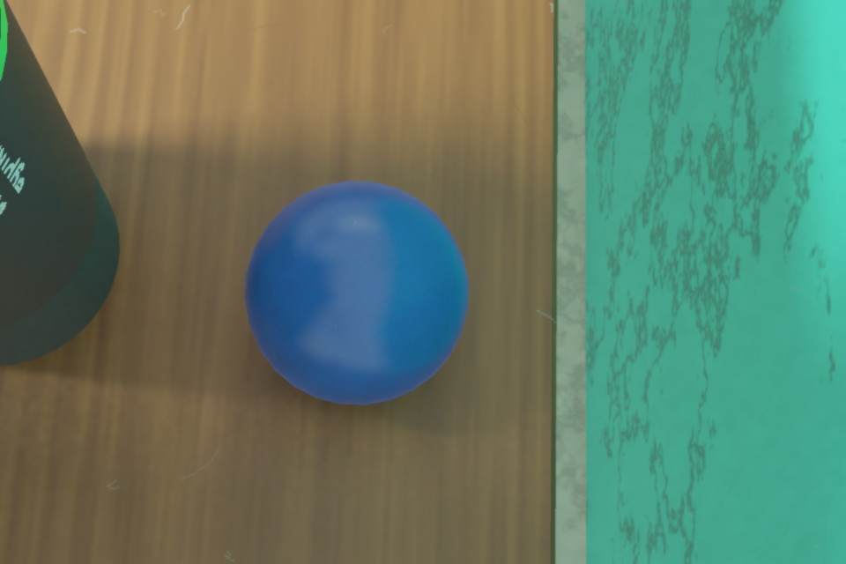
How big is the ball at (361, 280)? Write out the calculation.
Real size ~ 6.4 cm
Endpoints: (306, 392), (406, 193)
Size in pixels = sqrt((406 - 306)**2 + (392 - 193)**2) = 223 px
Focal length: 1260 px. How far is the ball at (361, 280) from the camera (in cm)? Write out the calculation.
Depth = focal length * real size / size in pixels = 1260 * 6.4 / 223 = 36.2 cm
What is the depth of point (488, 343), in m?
0.409
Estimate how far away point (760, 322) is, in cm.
68.3
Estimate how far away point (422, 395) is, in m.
0.403
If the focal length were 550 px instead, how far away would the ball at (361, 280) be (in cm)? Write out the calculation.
Depth = focal length * real size / size in pixels = 550 * 6.4 / 223 = 15.8 cm
